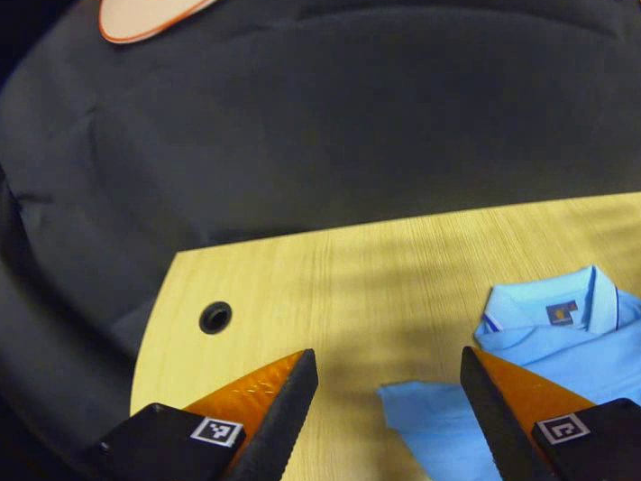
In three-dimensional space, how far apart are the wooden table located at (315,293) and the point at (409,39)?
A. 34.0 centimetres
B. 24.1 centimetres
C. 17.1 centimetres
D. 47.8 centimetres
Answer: A. 34.0 centimetres
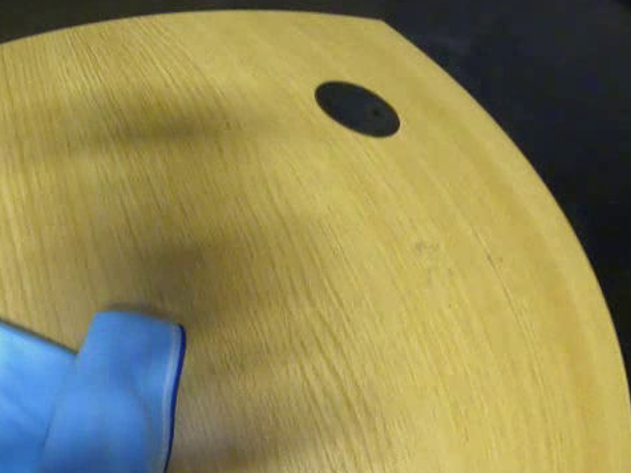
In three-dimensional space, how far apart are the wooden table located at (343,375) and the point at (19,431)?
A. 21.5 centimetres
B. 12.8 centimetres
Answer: B. 12.8 centimetres
